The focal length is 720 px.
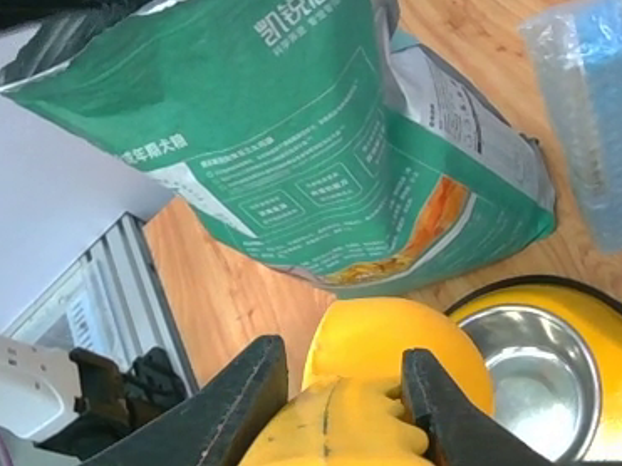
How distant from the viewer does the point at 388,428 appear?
9.5 cm

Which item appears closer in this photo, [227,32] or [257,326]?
[227,32]

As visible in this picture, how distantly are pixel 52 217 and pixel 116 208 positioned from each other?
7.3 cm

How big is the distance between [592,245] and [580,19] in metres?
0.22

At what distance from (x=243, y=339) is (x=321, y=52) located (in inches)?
16.60

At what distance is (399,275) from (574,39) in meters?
0.20

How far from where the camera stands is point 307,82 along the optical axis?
357mm

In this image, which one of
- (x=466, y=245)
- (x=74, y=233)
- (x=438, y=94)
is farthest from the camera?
(x=74, y=233)

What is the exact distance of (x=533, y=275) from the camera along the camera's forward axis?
1.824ft

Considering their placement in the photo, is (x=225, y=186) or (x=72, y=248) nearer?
(x=225, y=186)

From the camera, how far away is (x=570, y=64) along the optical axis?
377mm

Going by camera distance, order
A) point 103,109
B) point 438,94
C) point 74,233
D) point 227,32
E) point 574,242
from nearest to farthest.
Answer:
point 227,32 < point 103,109 < point 438,94 < point 574,242 < point 74,233

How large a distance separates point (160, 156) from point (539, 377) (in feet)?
1.01

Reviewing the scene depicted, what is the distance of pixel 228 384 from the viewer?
0.384 feet

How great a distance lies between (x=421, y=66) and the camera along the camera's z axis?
45.0 cm

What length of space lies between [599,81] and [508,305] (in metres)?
0.19

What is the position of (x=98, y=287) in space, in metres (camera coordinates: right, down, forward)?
(-0.255, 0.067, 0.891)

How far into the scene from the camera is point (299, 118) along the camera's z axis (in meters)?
0.37

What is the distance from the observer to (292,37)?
1.117 ft

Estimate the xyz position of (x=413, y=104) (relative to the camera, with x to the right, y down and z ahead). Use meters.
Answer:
(0.062, -0.076, 0.431)

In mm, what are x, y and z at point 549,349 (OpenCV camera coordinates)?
(172, 84, 502)

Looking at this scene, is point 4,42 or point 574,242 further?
point 4,42

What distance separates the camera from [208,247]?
2.636ft
